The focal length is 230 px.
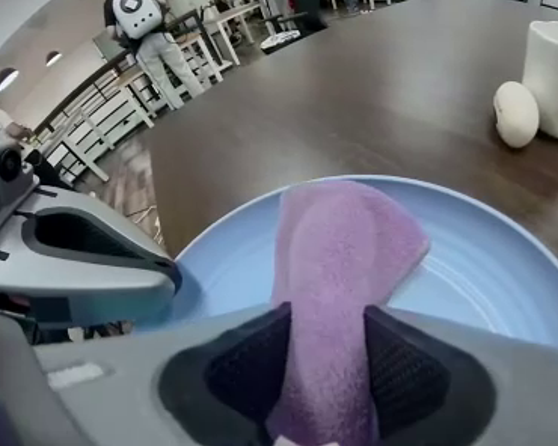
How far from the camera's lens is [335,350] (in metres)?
0.090

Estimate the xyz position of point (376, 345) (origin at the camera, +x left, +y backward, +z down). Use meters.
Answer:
(-0.038, -0.085, 0.053)

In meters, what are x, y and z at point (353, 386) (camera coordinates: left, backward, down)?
(-0.031, -0.092, 0.077)

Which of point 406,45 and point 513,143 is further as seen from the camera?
point 406,45

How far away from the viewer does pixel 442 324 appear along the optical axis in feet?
0.230

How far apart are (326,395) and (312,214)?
0.087 metres

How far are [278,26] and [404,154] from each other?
2406 millimetres

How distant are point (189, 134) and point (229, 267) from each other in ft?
0.913

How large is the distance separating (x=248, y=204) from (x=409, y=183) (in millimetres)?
102

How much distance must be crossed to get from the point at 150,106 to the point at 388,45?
140.07 inches

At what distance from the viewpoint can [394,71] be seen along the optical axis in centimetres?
24.6

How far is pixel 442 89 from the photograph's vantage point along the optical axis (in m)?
0.193

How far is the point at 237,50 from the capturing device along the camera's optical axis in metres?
3.693

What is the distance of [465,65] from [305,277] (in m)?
0.351

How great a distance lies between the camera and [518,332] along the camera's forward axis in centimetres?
7.0

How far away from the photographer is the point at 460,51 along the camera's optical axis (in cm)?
22.2

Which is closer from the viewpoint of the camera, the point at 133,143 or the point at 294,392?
the point at 294,392

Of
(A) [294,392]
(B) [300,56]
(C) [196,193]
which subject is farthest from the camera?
(B) [300,56]

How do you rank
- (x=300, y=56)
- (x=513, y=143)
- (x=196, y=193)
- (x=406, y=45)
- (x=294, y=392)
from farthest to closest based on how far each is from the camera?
(x=300, y=56)
(x=406, y=45)
(x=196, y=193)
(x=513, y=143)
(x=294, y=392)

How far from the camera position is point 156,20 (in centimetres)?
144.3

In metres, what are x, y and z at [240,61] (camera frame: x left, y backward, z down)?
(0.717, -3.184, -2.574)

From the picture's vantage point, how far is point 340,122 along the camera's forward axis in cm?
22.4

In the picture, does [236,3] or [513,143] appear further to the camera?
[236,3]
